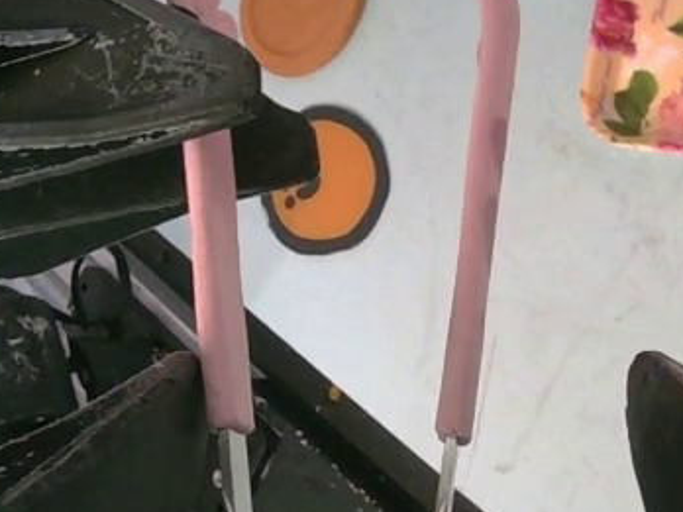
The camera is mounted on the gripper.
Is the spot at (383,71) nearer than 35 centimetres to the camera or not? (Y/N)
N

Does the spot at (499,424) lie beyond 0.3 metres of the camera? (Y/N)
Y

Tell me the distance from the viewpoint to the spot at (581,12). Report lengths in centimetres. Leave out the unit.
38.2

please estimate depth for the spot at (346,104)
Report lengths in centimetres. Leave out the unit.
46.5

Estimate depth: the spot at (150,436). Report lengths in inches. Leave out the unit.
4.8

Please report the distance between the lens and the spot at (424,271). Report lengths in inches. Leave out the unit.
16.6

